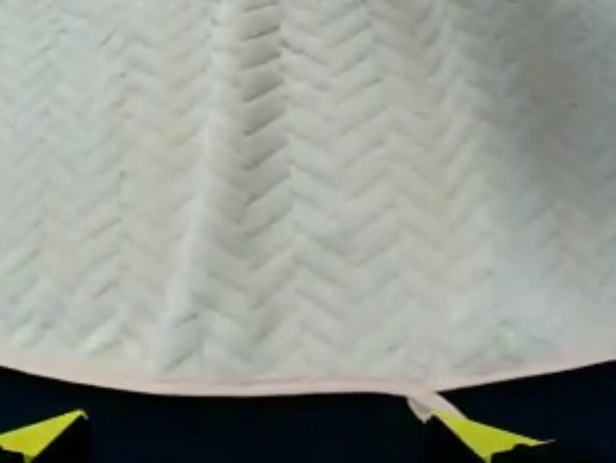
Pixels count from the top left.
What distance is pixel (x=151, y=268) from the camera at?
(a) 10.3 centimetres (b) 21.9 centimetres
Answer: b
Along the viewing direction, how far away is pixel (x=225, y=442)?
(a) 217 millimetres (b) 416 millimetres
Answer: a
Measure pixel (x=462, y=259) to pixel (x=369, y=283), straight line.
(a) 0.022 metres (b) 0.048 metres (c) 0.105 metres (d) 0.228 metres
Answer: b
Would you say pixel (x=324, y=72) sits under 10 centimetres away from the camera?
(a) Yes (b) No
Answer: b
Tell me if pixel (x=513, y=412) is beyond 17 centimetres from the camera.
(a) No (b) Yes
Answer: b
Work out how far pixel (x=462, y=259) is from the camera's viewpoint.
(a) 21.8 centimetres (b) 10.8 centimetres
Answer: a
